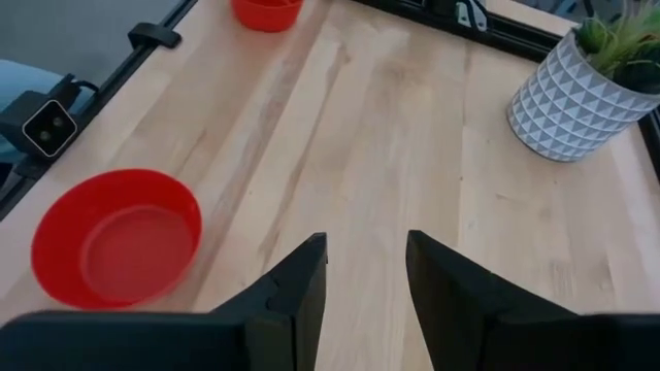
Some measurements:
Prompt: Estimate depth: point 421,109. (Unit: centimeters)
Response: Roughly 46.3 centimeters.

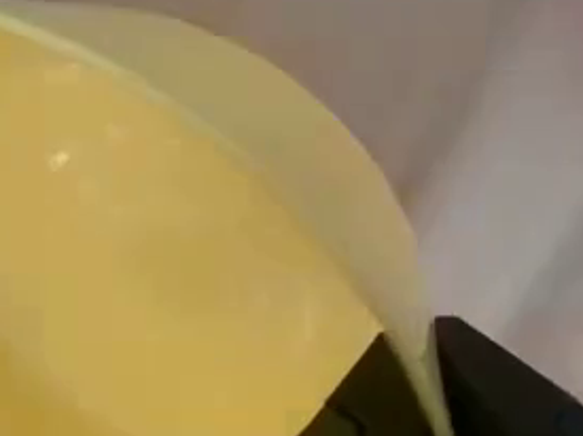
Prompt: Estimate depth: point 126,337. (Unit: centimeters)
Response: Roughly 15.3 centimeters.

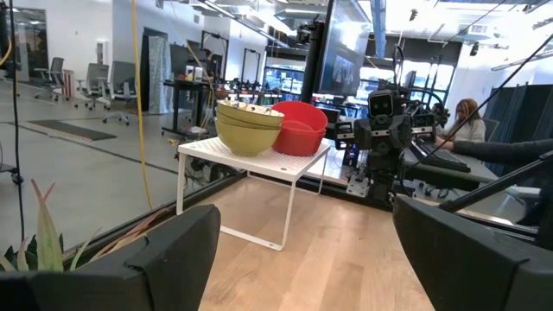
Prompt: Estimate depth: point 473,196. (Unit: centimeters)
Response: Roughly 63.9 centimeters.

